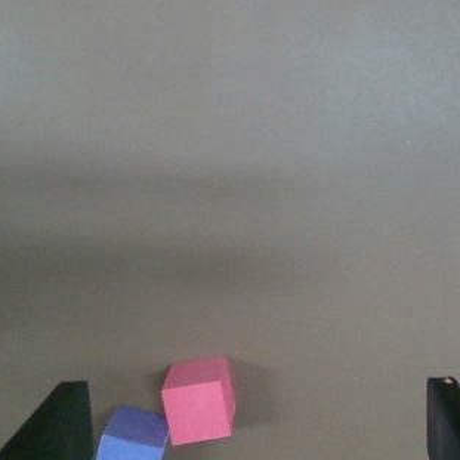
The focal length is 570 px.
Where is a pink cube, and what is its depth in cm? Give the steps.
Location: (197, 389)
Endpoints: (192, 361), (205, 440)
Size in the image = sqrt((205 - 192)^2 + (440 - 361)^2) = 80 px
Actual size ≈ 7.8 cm
Distance from the camera = focal length * actual size / size in the image = 570 * 7.8 / 80 = 55.6 cm
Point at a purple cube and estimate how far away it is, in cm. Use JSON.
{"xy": [135, 438], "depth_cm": 57.0}
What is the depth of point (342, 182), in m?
0.589
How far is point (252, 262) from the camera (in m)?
0.600
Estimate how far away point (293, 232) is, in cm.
59.5
